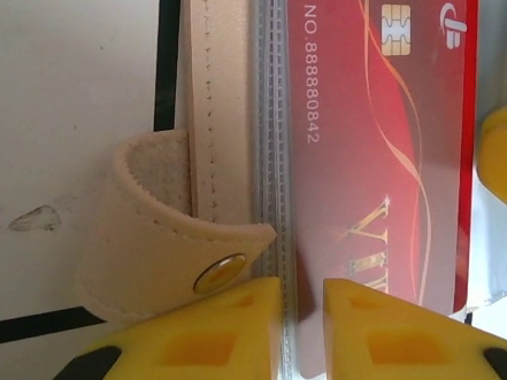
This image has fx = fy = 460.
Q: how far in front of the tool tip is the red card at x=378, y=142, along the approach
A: 0.021m
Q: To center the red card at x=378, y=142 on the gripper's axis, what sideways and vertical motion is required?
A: 0.017m to the right, 0.025m up
